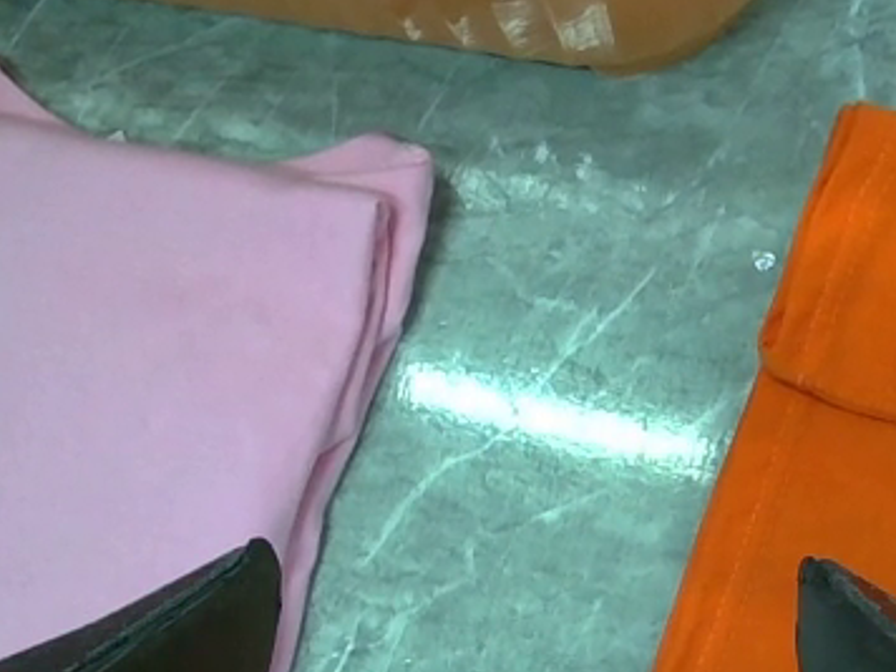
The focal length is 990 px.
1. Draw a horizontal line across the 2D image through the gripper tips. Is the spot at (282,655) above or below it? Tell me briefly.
In the 2D image, the spot at (282,655) is below the gripper tips.
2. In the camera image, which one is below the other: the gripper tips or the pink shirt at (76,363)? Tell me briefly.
In the camera image, the gripper tips are below the pink shirt at (76,363).
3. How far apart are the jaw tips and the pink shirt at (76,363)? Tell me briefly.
About 22.6 centimetres straight-line.
